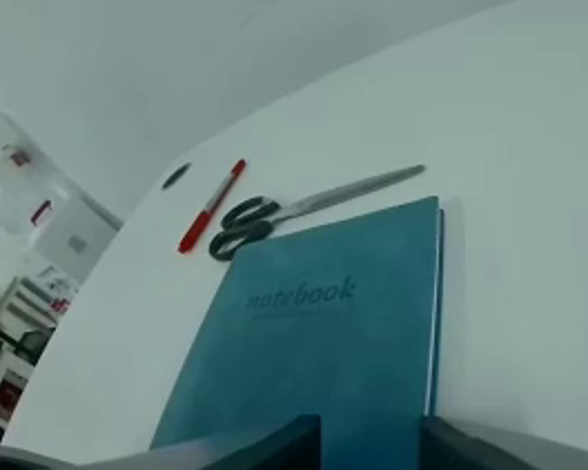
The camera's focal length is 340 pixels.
**Say the depth of the notebook at pixel (328, 328). I need it in centimetres.**
14.2

**How far from the camera would you say point (181, 119) is, in centimetres?**
90.4

**how far the notebook at pixel (328, 328) from point (453, 246)
I need it in centimetres.**
7.0

**Point (217, 295) vs point (453, 246): is the first one nearer the camera?**
no

**In this image, is point (526, 74) over 9.1cm away from the camera?**
yes

